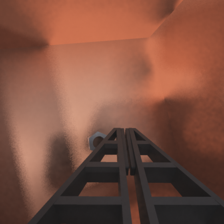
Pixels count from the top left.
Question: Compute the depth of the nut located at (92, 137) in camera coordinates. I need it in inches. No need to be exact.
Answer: roughly 5 in

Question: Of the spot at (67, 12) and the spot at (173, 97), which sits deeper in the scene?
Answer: the spot at (173, 97)

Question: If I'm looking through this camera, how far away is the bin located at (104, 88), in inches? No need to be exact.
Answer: roughly 5 in

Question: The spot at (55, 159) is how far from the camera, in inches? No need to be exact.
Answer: roughly 4 in

